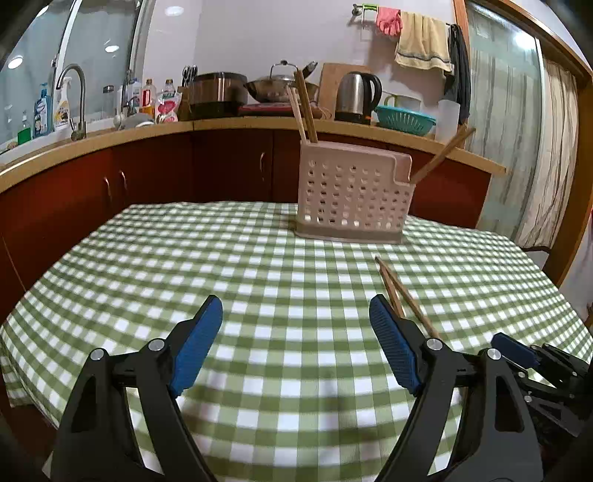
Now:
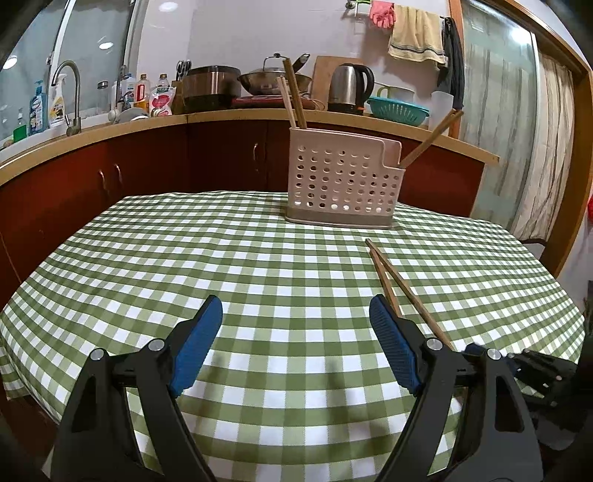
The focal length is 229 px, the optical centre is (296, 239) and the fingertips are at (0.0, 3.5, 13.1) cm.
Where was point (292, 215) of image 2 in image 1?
[302, 231]
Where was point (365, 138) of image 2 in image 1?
[376, 154]
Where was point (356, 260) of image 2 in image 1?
[366, 278]
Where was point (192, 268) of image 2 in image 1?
[201, 286]
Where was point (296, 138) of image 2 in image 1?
[307, 153]
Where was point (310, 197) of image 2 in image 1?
[320, 213]
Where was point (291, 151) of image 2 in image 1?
[301, 166]
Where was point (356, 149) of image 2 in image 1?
[367, 165]
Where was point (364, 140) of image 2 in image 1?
[376, 156]
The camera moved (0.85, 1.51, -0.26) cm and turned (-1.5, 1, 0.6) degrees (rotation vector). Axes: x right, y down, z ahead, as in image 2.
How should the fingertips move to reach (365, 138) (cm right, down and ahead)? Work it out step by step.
Same point in image 1: (376, 154)
Lens distortion: too large to triangulate
Estimated depth ~ 29.0 cm
Right of the camera ~ 9.7 cm
Down from the camera ~ -14.2 cm
From the fingertips = (right, down, depth) - fingertips = (9.7, -14.2, 29.0) - (0.0, 3.5, 13.1) = (9.7, -17.7, 15.9) cm
Would closing now pinch that exact spot? no
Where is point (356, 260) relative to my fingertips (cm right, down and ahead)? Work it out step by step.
Same point in image 1: (366, 278)
Lens distortion: too large to triangulate
Estimated depth ~ 28.5 cm
Right of the camera ~ 7.7 cm
Down from the camera ~ 2.7 cm
From the fingertips = (right, down, depth) - fingertips = (7.7, 2.7, 28.5) - (0.0, 3.5, 13.1) = (7.7, -0.8, 15.4) cm
Would closing now pinch that exact spot? no
